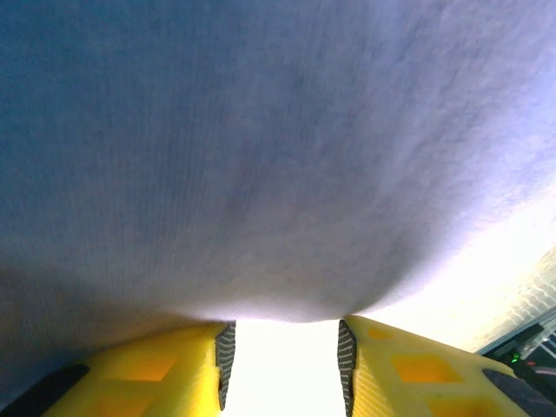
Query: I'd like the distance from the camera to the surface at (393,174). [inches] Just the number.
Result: 3.1
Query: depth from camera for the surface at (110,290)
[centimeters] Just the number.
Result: 6.4
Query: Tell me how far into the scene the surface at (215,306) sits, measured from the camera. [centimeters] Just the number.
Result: 8.3
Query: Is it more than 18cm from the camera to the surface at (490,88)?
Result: No
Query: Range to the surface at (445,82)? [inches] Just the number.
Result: 2.7
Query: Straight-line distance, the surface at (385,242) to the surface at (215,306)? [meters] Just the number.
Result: 0.049
